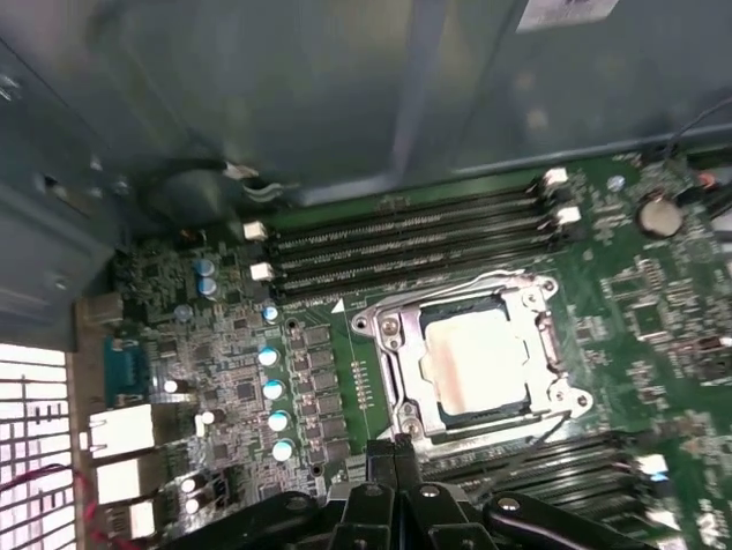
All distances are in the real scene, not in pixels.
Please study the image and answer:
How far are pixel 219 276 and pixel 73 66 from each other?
0.379ft

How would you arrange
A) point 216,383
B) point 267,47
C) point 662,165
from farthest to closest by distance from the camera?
point 662,165
point 216,383
point 267,47

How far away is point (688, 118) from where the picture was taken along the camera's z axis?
22.5 cm

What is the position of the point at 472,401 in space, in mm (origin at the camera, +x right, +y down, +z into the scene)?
(47, 56, 203)

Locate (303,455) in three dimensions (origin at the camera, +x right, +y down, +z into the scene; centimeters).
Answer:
(-2.8, 8.1, 20.3)

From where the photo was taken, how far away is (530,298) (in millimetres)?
219

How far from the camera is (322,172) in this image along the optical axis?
0.691 ft

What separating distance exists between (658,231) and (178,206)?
9.08 inches

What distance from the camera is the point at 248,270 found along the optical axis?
0.723 feet

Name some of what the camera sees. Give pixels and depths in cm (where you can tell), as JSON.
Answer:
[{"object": "silver cpu cover", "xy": [540, 343], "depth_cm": 21.3}, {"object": "thin wire lever", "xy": [551, 430]}]

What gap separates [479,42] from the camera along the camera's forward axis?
14.3 cm

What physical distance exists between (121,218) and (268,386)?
92 mm

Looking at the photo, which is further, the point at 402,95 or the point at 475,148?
the point at 475,148

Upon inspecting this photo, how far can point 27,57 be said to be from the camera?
0.12 m

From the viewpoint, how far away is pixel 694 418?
213 mm

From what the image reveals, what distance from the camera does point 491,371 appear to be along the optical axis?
20.7 centimetres

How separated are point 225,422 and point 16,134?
0.14 meters

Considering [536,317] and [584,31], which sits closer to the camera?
[584,31]
